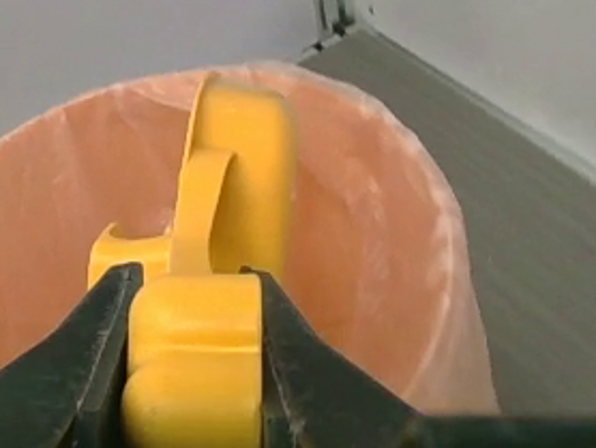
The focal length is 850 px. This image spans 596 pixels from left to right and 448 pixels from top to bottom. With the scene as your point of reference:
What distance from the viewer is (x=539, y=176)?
65.9cm

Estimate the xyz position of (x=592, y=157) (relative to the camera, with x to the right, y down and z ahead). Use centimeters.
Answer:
(22.0, -5.1, 66.0)

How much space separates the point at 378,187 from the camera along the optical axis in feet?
1.223

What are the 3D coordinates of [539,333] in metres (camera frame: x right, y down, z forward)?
(0.153, 0.070, 0.565)

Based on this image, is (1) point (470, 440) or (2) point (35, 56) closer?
(1) point (470, 440)

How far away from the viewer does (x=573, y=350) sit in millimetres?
553

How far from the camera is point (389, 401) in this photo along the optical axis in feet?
0.292

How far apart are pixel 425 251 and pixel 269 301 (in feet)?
0.695

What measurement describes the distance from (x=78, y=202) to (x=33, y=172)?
0.099 ft

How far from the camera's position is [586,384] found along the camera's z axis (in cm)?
53.5

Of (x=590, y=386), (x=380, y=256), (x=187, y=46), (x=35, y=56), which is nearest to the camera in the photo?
(x=380, y=256)

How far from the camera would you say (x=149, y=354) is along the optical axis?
10.8 centimetres

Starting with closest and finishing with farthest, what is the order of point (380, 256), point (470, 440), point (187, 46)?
point (470, 440) < point (380, 256) < point (187, 46)

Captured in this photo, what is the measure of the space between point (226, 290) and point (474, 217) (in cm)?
54.3

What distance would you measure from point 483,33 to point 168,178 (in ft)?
1.215

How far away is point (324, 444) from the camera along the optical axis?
73 mm

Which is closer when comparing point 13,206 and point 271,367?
point 271,367

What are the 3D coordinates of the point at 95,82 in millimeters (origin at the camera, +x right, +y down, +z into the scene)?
(-191, -133, 771)

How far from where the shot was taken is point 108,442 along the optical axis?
0.096 m

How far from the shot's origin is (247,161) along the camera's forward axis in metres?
0.226

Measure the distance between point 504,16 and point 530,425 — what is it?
670 mm

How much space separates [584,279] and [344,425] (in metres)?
0.540

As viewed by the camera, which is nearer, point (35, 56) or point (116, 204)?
point (116, 204)
